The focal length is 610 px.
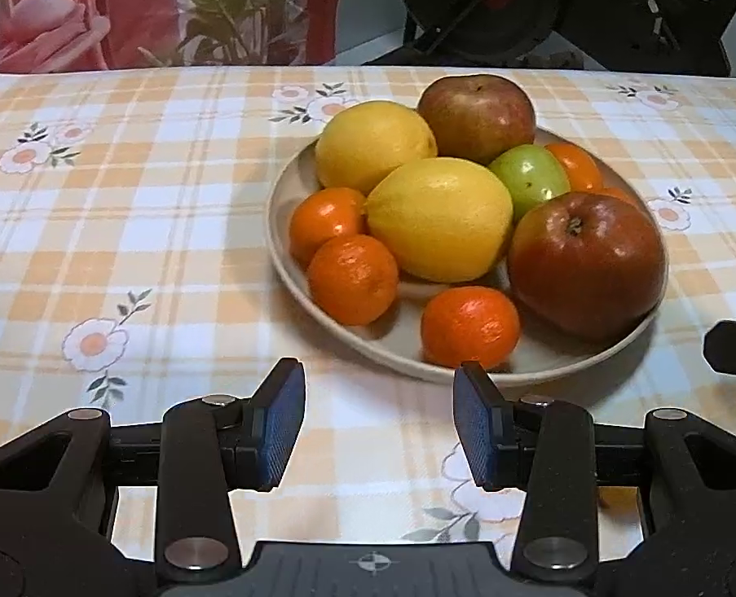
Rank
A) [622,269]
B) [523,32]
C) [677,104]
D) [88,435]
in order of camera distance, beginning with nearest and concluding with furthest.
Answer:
[88,435] < [622,269] < [677,104] < [523,32]

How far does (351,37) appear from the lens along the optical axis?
153.4cm

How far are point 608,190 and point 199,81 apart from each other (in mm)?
305

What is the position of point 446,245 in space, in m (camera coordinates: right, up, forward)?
(0.033, 0.022, 0.252)

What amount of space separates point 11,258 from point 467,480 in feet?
0.825

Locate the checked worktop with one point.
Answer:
[22,249]

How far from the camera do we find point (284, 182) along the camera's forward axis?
0.302 m

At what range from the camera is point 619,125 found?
16.26 inches

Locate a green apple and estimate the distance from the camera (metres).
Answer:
(529, 182), 0.278 metres

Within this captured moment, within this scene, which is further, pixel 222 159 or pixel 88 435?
pixel 222 159

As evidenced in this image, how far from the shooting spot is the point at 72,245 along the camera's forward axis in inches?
11.68

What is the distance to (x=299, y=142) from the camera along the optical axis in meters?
0.373

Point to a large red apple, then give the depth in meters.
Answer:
(588, 263), 0.229 meters

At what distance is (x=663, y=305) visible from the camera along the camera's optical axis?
11.33 inches

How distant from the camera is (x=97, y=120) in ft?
1.263

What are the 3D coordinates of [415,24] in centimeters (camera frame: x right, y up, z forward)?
(12.9, 74.6, 154.3)

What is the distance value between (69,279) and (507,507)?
228 millimetres

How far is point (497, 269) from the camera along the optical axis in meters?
0.287

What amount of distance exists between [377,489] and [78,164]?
10.69 inches

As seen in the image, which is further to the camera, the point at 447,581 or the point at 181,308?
the point at 181,308
